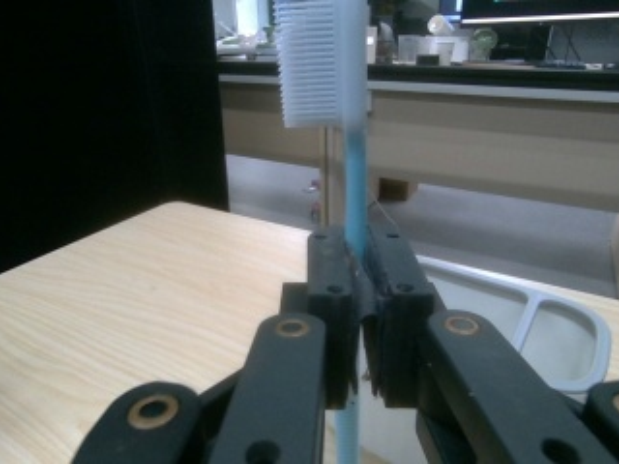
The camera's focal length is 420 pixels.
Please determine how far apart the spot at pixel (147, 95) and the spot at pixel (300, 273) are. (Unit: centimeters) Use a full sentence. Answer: The 3D distance between the spot at pixel (147, 95) and the spot at pixel (300, 273) comes to 114.3 centimetres.
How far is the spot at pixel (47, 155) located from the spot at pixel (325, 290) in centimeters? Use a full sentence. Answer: The spot at pixel (47, 155) and the spot at pixel (325, 290) sit about 136.0 centimetres from each other.
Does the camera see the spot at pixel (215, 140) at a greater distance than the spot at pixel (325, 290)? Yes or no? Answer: yes
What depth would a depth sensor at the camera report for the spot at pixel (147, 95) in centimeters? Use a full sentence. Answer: From where the picture was taken, the spot at pixel (147, 95) is about 137.0 centimetres away.
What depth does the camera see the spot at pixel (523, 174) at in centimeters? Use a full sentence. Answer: Judging by eye, the spot at pixel (523, 174) is 143.0 centimetres from the camera.
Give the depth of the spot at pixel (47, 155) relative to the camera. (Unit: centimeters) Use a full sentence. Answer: In this image, the depth of the spot at pixel (47, 155) is roughly 119.3 centimetres.
